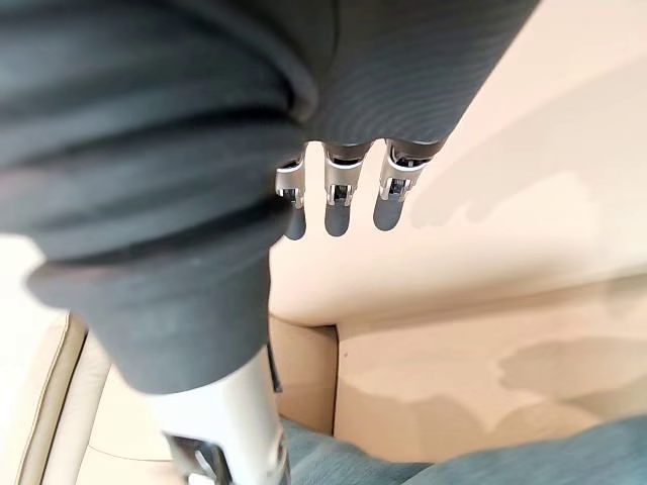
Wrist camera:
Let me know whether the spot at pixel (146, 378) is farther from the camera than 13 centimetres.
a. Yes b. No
b
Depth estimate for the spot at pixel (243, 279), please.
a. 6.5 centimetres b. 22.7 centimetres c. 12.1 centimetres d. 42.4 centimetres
a
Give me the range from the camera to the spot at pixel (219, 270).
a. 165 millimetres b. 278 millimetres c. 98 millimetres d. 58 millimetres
d
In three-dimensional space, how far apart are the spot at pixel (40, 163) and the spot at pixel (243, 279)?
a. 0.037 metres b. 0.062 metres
a
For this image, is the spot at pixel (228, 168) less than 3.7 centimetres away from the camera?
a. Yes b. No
b
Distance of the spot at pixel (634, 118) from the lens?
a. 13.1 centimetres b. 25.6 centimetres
a
